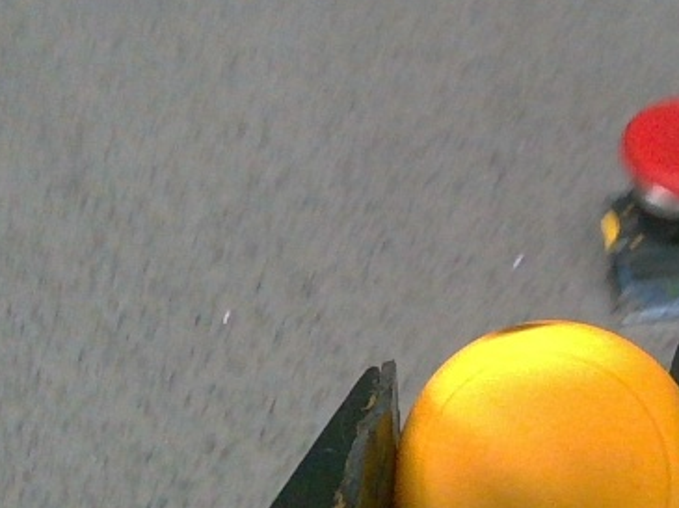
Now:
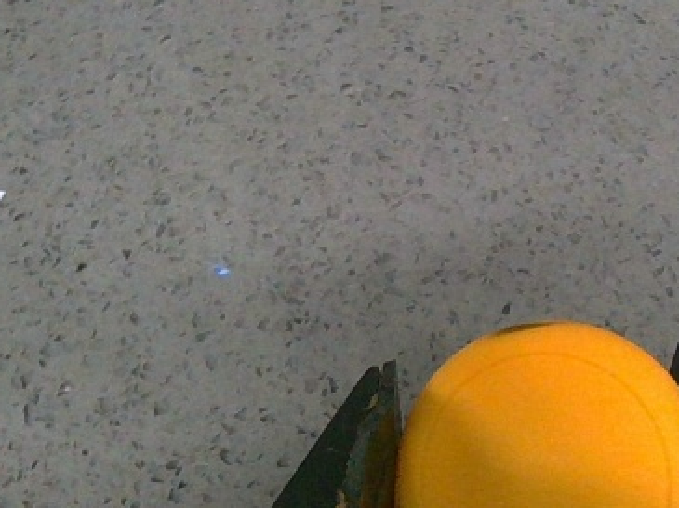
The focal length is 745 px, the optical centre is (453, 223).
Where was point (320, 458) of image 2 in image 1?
on the gripper
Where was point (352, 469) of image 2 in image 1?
on the gripper
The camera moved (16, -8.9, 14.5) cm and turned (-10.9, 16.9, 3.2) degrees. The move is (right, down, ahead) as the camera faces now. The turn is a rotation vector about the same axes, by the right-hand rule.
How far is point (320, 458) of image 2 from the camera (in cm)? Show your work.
Match in image 1: it moves with the camera, so can't triangulate
Estimated depth ≈ 7.8 cm
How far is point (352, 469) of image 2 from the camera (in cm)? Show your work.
Match in image 1: it moves with the camera, so can't triangulate
Estimated depth ≈ 7.5 cm
